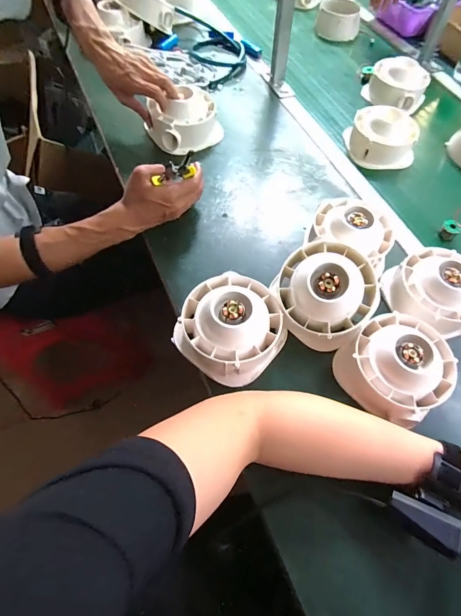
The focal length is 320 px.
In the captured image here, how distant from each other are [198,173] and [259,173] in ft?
0.562

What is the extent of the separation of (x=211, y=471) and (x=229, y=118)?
71.1 cm

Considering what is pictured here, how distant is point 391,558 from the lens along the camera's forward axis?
1.035 feet

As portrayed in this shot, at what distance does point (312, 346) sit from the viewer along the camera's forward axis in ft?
1.433

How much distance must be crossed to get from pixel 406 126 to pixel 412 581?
0.754 meters

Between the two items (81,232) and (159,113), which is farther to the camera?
(159,113)

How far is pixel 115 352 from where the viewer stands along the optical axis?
3.445 feet

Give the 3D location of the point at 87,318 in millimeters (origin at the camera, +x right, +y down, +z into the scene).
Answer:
(-404, 33, 935)

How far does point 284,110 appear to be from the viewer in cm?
73.7

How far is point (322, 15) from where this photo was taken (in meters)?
0.918

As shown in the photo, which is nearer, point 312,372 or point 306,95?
point 312,372

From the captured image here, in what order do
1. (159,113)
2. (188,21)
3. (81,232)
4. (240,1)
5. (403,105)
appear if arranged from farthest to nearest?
(240,1) > (188,21) > (403,105) > (159,113) > (81,232)

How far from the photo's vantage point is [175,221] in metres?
0.550

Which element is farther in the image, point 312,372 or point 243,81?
point 243,81

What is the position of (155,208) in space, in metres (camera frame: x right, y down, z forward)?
(-0.114, -0.152, 0.509)

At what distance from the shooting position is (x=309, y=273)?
399mm

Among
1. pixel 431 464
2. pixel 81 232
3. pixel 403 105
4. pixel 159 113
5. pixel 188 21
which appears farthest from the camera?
pixel 188 21

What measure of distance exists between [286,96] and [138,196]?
50.3 cm

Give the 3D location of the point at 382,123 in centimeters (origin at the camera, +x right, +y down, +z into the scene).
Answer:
(29.9, -35.9, 62.4)

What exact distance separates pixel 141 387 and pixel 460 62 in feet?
4.310

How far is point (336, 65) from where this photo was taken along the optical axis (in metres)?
0.856

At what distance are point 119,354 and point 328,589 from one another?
2.948ft

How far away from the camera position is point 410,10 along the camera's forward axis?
2.915 ft
